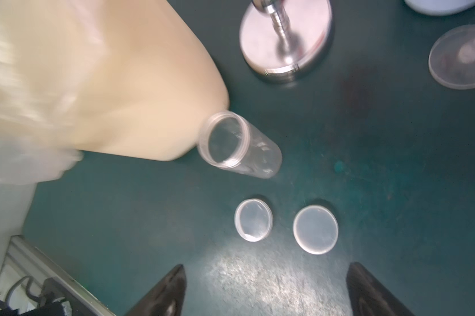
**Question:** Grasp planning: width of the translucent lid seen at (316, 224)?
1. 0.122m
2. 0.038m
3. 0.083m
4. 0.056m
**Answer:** 4

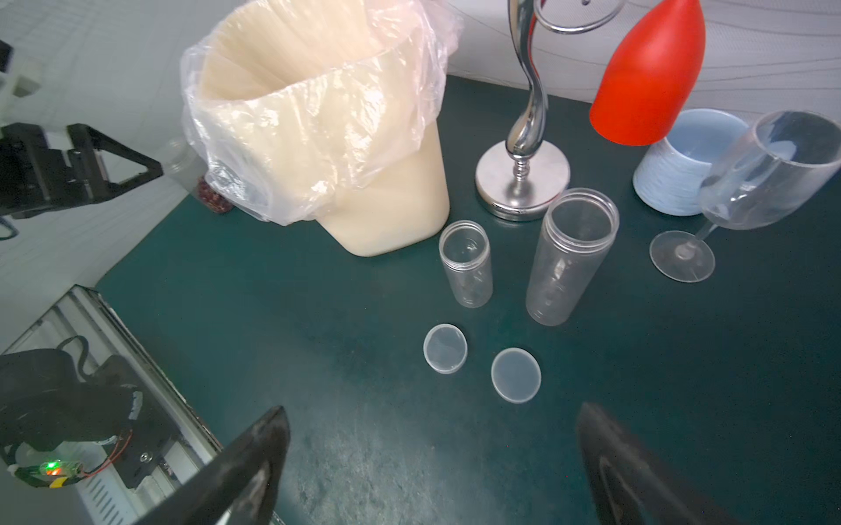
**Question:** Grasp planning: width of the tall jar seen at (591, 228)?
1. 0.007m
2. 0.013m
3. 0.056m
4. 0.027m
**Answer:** 3

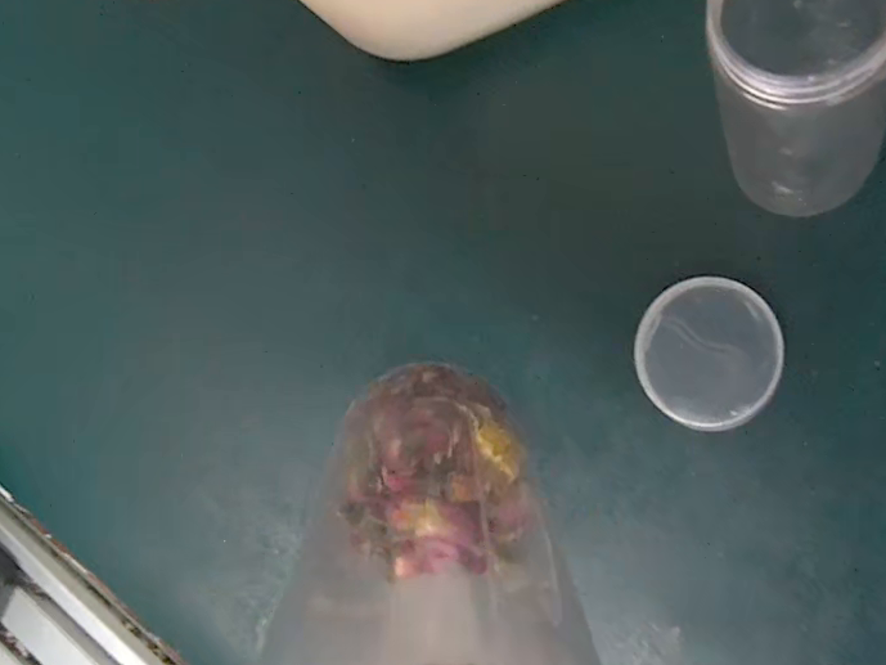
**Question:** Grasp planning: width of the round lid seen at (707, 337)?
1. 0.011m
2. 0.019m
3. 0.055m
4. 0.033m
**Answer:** 3

